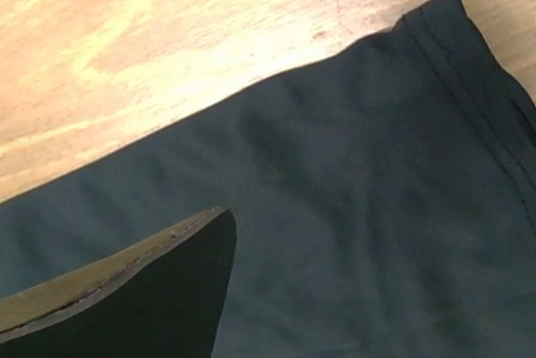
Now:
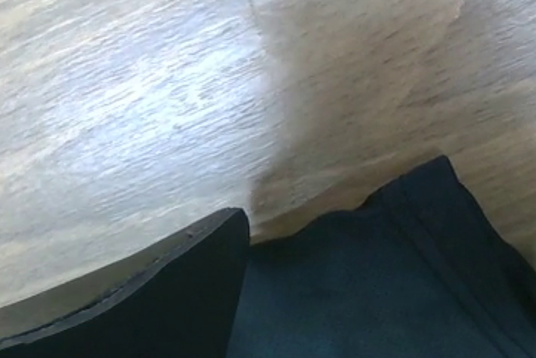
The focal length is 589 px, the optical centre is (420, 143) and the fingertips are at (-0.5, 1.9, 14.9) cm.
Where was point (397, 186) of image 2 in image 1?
[418, 16]
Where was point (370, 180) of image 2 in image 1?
[398, 12]
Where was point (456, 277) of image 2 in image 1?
[465, 98]
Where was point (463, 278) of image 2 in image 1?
[471, 100]
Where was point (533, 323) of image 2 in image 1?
[528, 142]
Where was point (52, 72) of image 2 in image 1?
out of view
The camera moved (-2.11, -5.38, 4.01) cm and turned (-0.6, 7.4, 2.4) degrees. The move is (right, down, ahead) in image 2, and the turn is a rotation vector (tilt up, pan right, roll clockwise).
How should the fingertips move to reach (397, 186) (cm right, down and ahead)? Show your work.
In image 1: (418, 16)
Lens distortion: small
Without the rotation = (418, 16) rotated by (0.6, -7.4, -2.4) degrees = (336, 10)
Disparity in y = 10 - 186 = -176 px
Pixels from centre = 10 - 143 = -133 px
Depth = (focal length × move down - pixels from centre × move ahead) / disparity = (589 × (-5.38) - (-133) × 4.01) / (-176) = (-3168.82 - (-533.33)) / (-176) = -2635.49 / (-176) = 15.0 cm
Right of the camera = (x - centre x) × depth / focal length = (397 - 420) × 15.0 / 589 = -0.6 cm
Down from the camera = (y - centre y) × depth / focal length = (186 - 143) × 15.0 / 589 = 1.1 cm
From the fingertips = (right, down, depth) - fingertips = (-0.6, 1.1, 15.0) - (-0.5, 1.9, 14.9) = (-0.1, -0.8, 0.1) cm
Between the fingers? maybe
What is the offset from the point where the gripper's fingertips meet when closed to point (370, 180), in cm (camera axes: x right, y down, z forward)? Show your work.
In image 1: (398, 12)
Lens distortion: small
Without the rotation = (398, 12) rotated by (0.6, -7.4, -2.4) degrees = (315, 6)
Disparity in y = 6 - 180 = -174 px
Pixels from centre = 6 - 143 = -137 px
Depth = (focal length × move down - pixels from centre × move ahead) / disparity = (589 × (-5.38) - (-137) × 4.01) / (-174) = (-3168.82 - (-549.37)) / (-174) = -2619.45 / (-174) = 15.1 cm
Right of the camera = (x - centre x) × depth / focal length = (370 - 420) × 15.1 / 589 = -1.3 cm
Down from the camera = (y - centre y) × depth / focal length = (180 - 143) × 15.1 / 589 = 0.9 cm
From the fingertips = (right, down, depth) - fingertips = (-1.3, 0.9, 15.1) - (-0.5, 1.9, 14.9) = (-0.8, -1.0, 0.2) cm
Between the fingers? maybe
